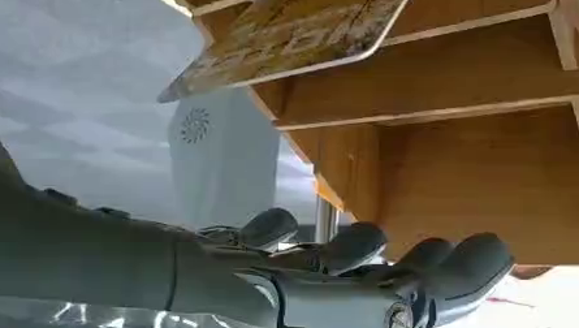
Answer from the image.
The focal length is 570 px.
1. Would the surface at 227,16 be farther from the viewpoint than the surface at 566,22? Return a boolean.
true
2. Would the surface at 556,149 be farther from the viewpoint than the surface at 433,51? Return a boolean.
true
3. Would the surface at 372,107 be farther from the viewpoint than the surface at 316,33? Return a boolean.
true
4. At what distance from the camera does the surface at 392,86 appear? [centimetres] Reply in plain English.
As far as I can tell, the surface at 392,86 is 17.8 cm from the camera.
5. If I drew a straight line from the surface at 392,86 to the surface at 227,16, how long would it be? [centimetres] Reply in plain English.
The surface at 392,86 and the surface at 227,16 are 5.6 cm apart.
